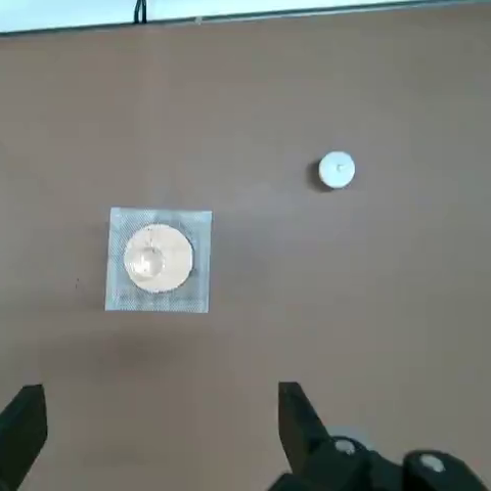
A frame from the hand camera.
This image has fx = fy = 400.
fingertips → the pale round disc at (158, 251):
32.8 centimeters
